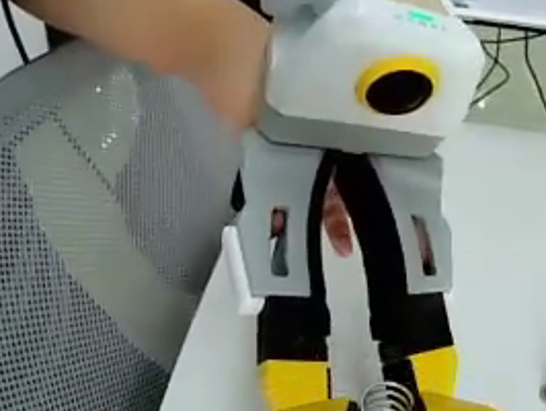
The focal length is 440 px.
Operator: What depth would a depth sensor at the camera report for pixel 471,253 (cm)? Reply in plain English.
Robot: Pixel 471,253 sits about 31.5cm away.
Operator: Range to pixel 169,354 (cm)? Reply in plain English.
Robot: The depth is 28.7cm.
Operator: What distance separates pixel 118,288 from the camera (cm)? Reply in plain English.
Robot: 27.0cm from the camera.
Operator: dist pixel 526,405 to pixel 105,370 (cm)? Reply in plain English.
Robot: I'd say 25.7cm.
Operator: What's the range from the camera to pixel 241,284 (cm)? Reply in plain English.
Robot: About 15.2cm.
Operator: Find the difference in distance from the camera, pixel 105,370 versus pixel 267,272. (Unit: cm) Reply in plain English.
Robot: It's 9.0cm deeper.
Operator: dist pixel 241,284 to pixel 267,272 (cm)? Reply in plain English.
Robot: That's roughly 1.1cm.
